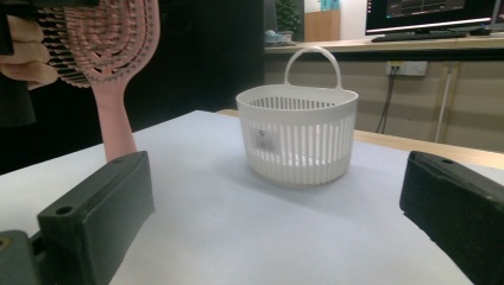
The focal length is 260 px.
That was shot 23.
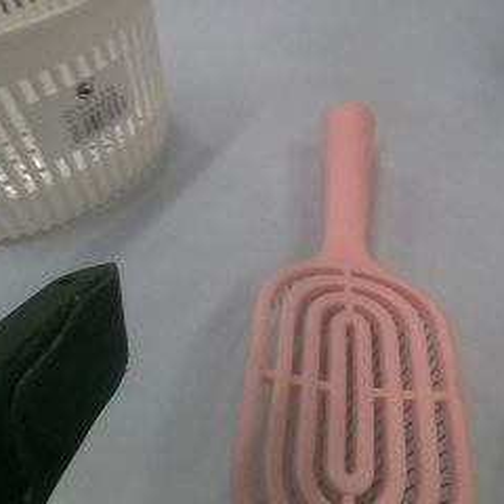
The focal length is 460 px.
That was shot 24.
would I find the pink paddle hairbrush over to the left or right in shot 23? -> left
